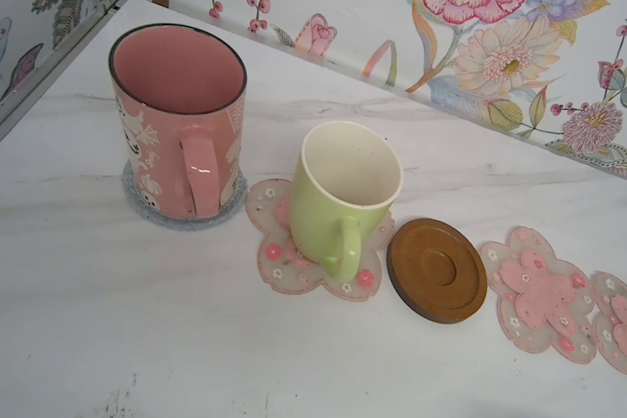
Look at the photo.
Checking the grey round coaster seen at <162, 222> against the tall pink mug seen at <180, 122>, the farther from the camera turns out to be the grey round coaster.
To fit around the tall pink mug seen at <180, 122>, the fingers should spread 0.078 m.
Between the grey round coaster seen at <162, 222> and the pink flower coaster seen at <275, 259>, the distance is 0.102 m.
